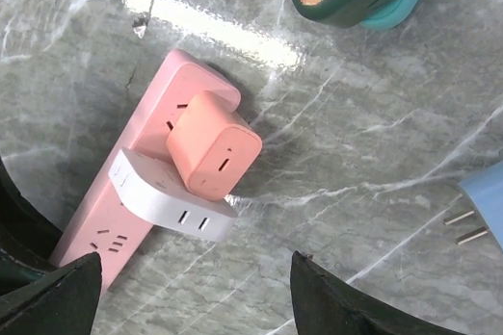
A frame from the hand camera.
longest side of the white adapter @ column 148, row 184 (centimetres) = 7.1
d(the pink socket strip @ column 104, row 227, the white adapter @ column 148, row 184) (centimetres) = 8.0
